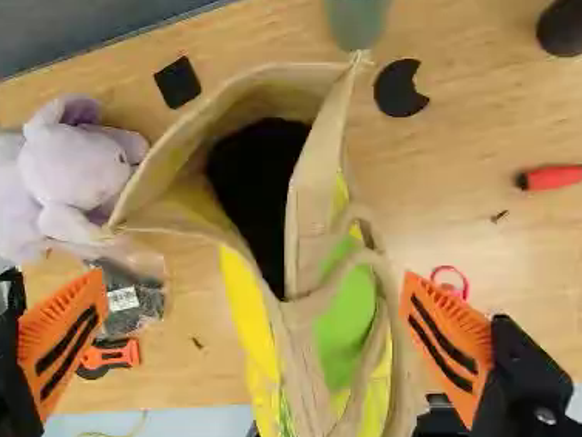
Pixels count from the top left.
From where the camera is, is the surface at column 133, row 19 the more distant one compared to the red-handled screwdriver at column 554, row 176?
yes

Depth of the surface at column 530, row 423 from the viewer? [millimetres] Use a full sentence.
From where the picture was taken, the surface at column 530, row 423 is about 111 millimetres away.

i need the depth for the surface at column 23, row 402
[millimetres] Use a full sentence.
The surface at column 23, row 402 has a depth from the camera of 110 millimetres.

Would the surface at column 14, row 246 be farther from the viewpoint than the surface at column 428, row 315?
yes

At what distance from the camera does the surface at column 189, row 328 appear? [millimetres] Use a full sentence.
The camera is separated from the surface at column 189, row 328 by 580 millimetres.

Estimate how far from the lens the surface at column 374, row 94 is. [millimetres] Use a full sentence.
The camera is separated from the surface at column 374, row 94 by 516 millimetres.

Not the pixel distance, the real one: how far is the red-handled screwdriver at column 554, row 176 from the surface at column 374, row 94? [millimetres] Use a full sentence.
Going straight from the red-handled screwdriver at column 554, row 176 to the surface at column 374, row 94 covers 239 millimetres.

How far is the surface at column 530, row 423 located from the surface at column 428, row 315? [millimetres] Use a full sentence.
The Euclidean distance from the surface at column 530, row 423 to the surface at column 428, row 315 measures 53 millimetres.

